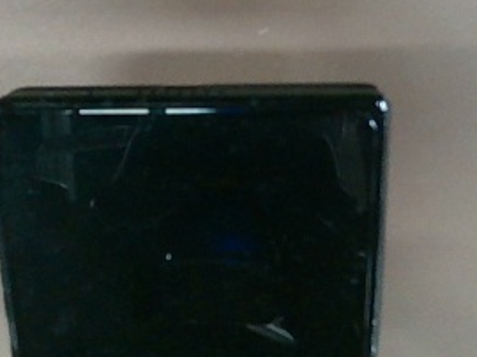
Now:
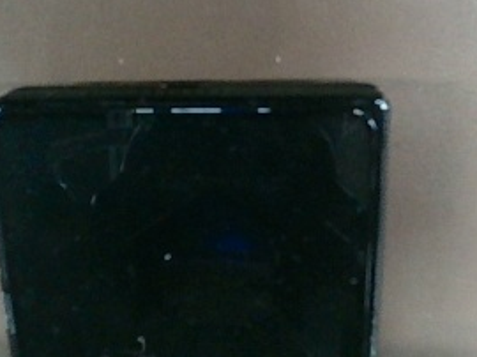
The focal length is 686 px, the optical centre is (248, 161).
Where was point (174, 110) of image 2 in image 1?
moved
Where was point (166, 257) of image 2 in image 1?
moved
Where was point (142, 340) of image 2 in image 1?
moved
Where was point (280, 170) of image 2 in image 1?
moved
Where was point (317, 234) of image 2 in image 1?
moved
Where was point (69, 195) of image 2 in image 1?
moved
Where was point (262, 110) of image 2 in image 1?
moved
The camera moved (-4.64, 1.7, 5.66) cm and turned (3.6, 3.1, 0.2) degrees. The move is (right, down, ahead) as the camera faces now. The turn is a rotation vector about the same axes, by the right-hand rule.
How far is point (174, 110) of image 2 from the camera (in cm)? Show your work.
In image 1: it moved, so can't triangulate
Depth by eye ≈ 11.4 cm
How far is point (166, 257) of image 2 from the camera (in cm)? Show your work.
In image 1: it moved, so can't triangulate
Depth by eye ≈ 12.1 cm
